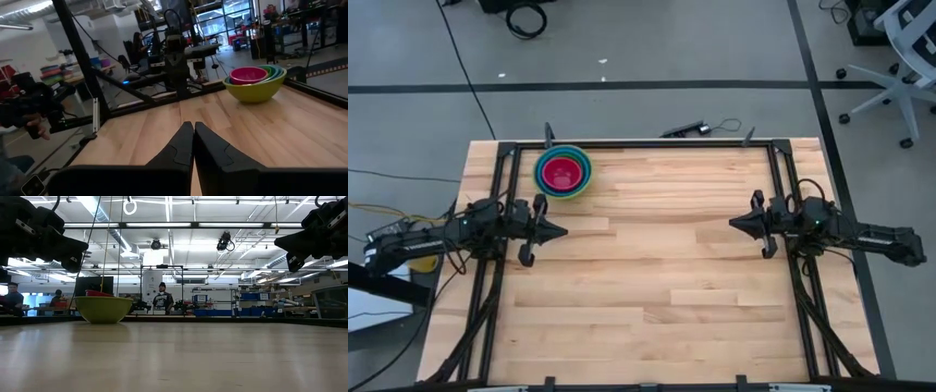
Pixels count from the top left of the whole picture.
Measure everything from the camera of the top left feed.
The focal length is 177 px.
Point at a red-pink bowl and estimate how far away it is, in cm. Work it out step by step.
Location: (248, 73)
Opposite edges: (230, 75), (267, 75)
Span in pixels = 267 - 230 = 37 px
Actual span ≈ 11.6 cm
Distance from the camera = focal length * actual span / span in pixels = 177 * 11.6 / 37 = 55.5 cm
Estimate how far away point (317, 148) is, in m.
0.317
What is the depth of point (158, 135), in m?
0.518
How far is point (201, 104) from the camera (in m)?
0.658
